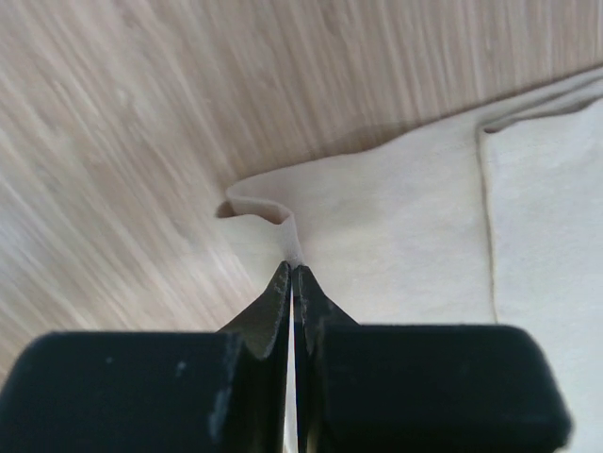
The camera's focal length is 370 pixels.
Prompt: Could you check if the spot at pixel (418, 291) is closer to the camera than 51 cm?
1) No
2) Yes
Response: 2) Yes

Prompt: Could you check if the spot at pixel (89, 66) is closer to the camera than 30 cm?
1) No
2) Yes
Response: 2) Yes

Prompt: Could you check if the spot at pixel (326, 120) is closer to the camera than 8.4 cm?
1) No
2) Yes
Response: 1) No

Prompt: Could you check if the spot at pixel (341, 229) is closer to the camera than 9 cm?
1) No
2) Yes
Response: 1) No

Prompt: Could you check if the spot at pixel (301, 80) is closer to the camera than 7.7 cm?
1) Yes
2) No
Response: 2) No

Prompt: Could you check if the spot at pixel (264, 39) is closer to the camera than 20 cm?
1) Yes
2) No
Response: 1) Yes

